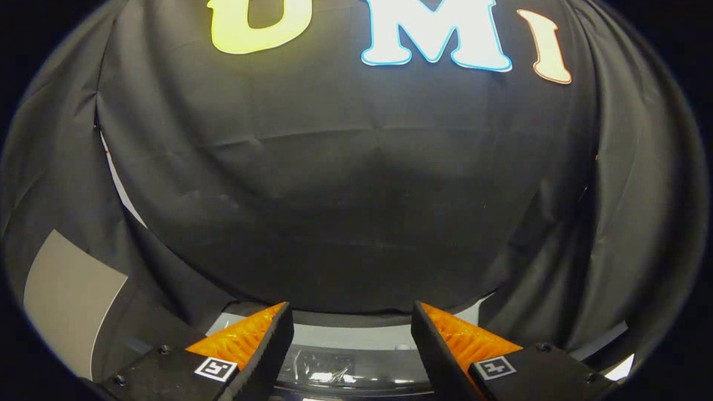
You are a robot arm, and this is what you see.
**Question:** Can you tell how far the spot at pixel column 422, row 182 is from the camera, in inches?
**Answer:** about 24.4in

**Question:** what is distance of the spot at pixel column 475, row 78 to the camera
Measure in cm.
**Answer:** about 46.8cm

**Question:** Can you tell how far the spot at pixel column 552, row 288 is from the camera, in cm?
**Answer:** about 62.1cm

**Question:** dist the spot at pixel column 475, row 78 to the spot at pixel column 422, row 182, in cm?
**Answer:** about 34.4cm

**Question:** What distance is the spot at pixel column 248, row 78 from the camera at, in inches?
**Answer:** about 20.1in

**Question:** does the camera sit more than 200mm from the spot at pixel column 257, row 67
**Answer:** yes

